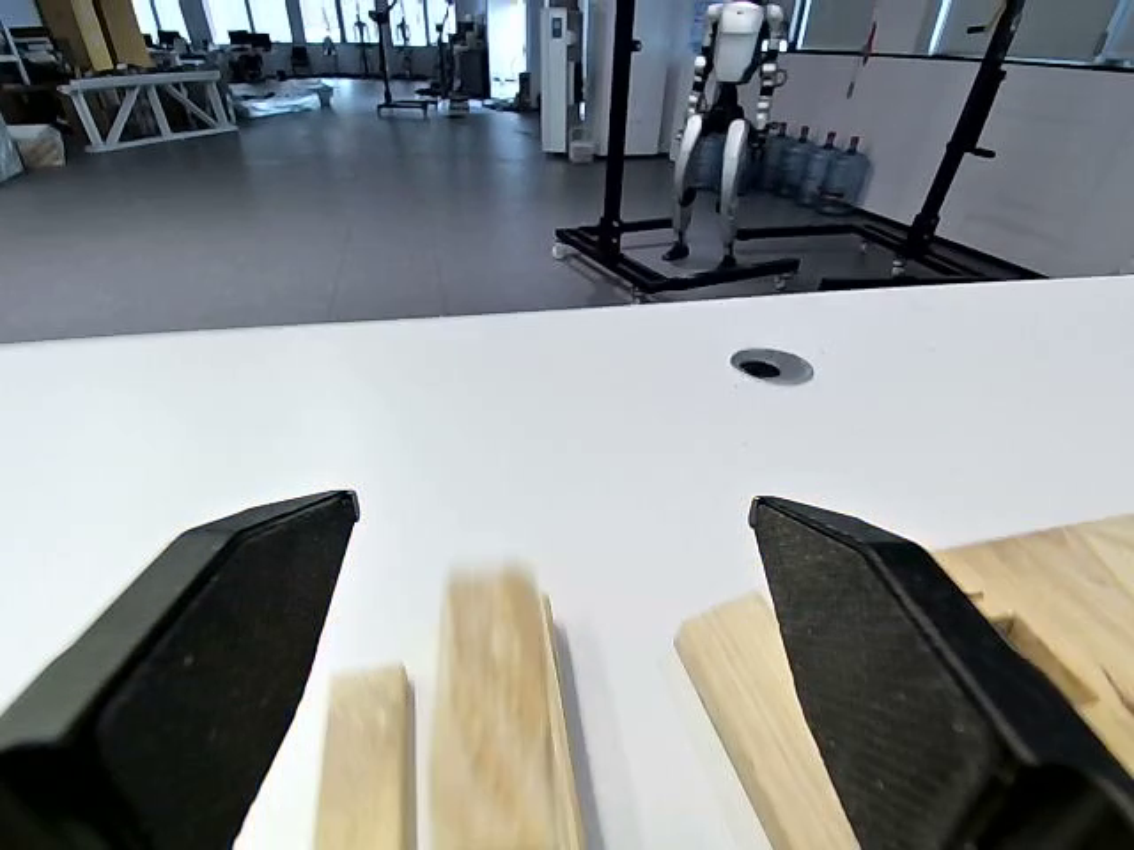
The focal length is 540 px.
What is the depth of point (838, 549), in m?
0.07
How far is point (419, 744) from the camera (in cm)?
18.3
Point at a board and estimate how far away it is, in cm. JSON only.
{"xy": [367, 813], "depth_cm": 15.6}
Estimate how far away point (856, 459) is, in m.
0.32
